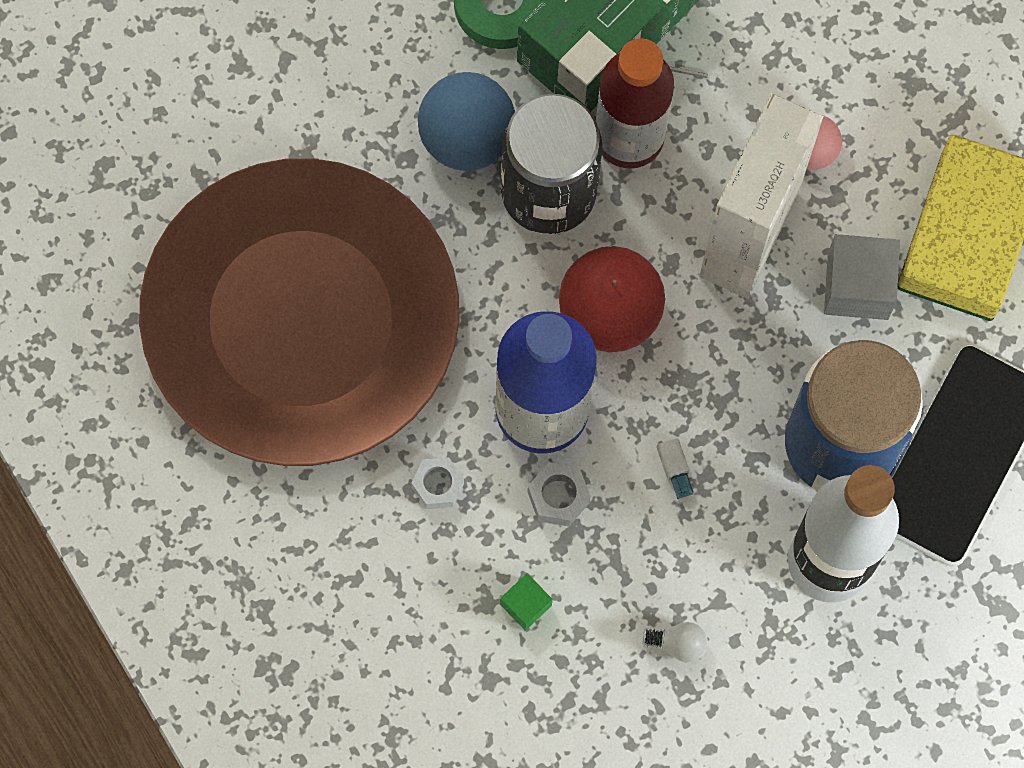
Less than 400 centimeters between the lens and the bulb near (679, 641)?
Yes
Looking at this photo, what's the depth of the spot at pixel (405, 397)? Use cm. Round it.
224
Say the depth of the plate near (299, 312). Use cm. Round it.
227
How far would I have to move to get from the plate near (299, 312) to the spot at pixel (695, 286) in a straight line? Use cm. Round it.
28
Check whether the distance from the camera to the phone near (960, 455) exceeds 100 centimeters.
Yes
